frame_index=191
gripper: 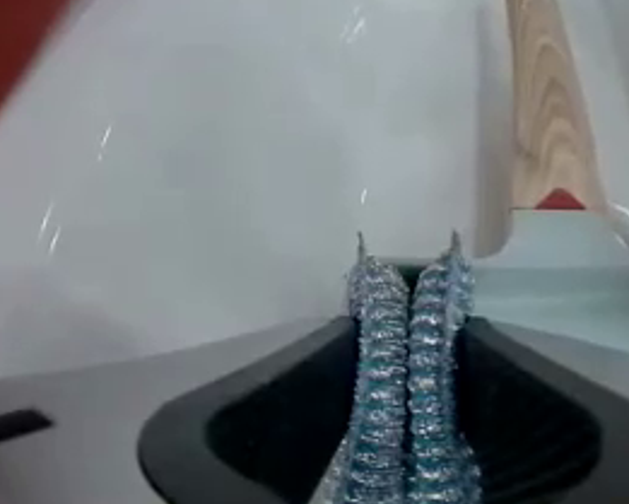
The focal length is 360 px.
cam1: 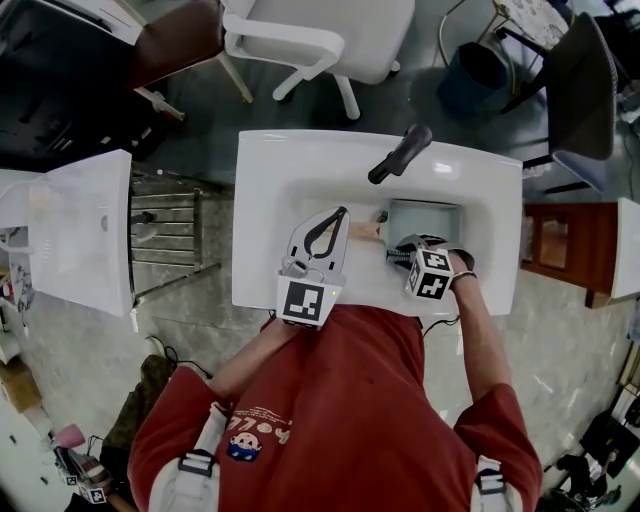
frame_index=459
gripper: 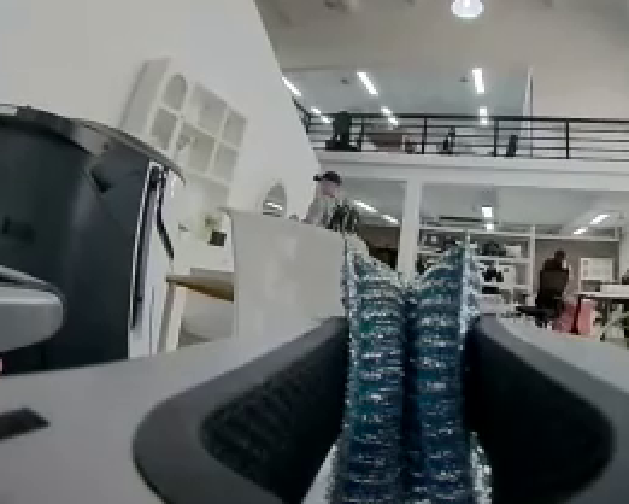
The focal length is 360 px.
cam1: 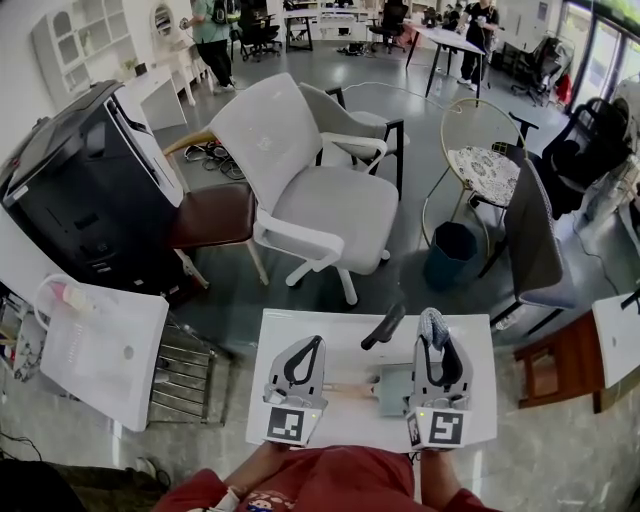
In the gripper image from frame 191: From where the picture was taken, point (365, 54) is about 189 millimetres away.
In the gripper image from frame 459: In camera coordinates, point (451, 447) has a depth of 89 millimetres.
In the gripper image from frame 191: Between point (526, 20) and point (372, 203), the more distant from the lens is point (372, 203).
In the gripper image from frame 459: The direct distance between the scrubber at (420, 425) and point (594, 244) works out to 6069 millimetres.
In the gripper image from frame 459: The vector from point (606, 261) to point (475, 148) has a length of 2727 millimetres.
